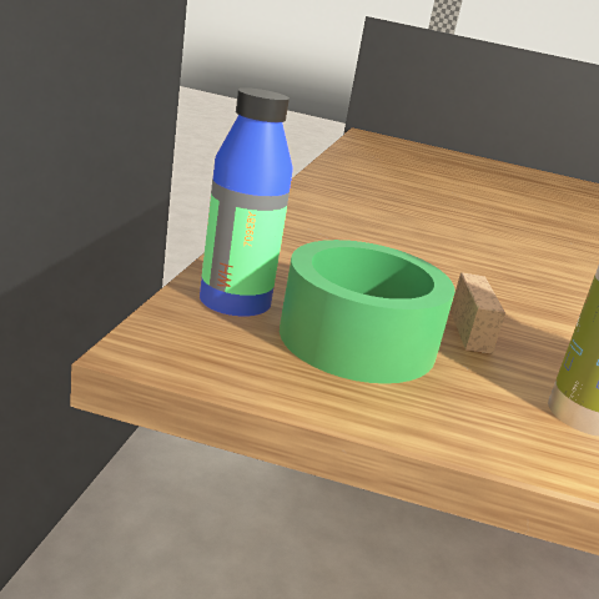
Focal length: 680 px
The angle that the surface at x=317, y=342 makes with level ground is 90 degrees.
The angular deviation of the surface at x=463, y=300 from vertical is 0 degrees.
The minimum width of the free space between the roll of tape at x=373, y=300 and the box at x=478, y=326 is 2.2cm.
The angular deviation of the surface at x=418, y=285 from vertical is 0 degrees.
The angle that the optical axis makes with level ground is 25 degrees.
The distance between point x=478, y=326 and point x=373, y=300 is 9.8cm.
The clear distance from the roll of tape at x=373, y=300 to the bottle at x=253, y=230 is 1.3cm.
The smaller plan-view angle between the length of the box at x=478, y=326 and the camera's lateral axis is 89 degrees.
